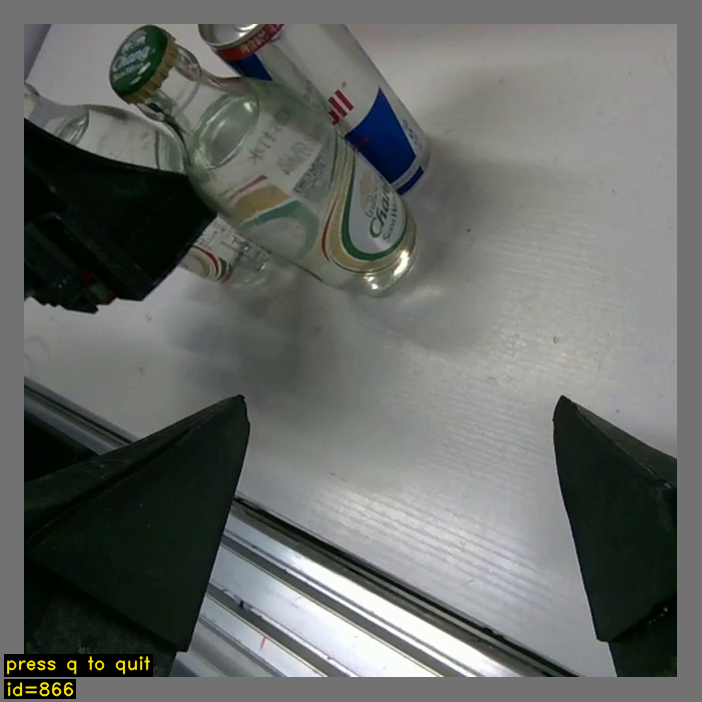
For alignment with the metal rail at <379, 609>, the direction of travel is left.
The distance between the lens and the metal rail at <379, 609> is 27 centimeters.
